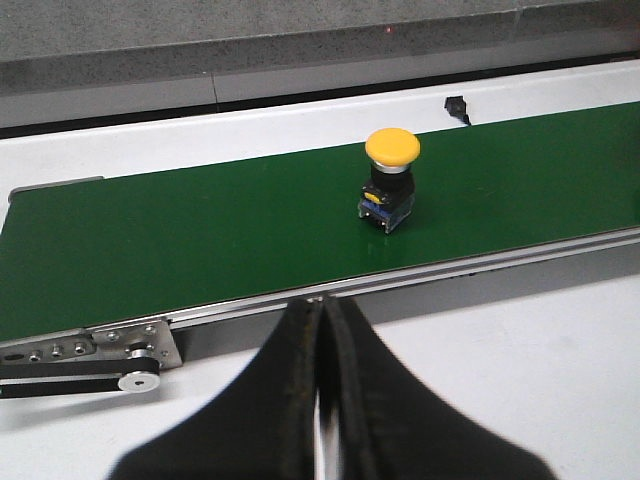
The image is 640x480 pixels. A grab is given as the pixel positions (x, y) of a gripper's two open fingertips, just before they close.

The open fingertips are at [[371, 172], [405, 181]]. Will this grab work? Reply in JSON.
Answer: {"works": false, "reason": "too_narrow"}

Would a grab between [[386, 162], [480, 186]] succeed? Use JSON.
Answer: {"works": false, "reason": "finger_hits_object"}

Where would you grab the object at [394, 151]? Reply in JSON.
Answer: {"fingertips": [[340, 172], [438, 177]]}

